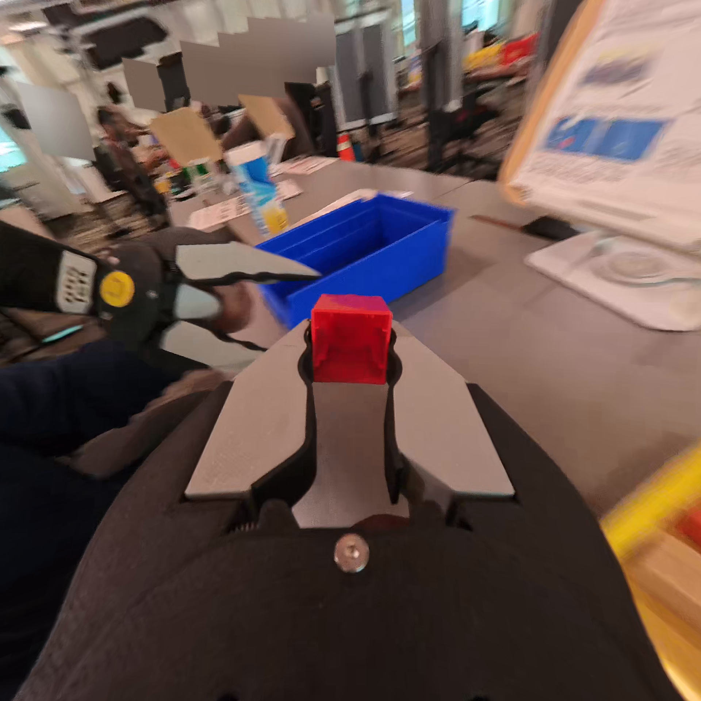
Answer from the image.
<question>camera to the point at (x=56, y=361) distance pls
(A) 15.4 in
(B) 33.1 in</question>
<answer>(A) 15.4 in</answer>
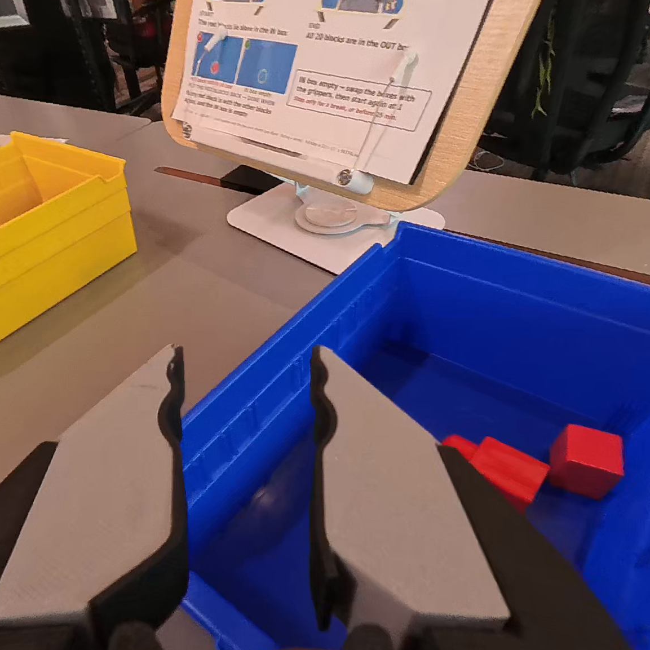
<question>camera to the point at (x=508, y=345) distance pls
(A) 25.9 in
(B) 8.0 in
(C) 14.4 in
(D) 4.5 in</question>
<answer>(C) 14.4 in</answer>
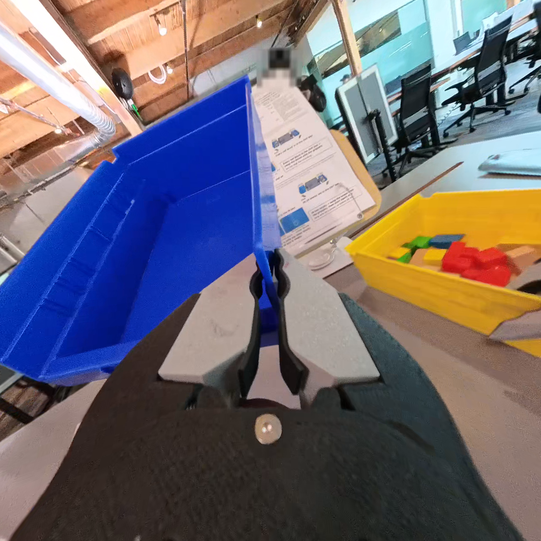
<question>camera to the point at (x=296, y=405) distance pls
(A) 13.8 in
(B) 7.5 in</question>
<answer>(A) 13.8 in</answer>
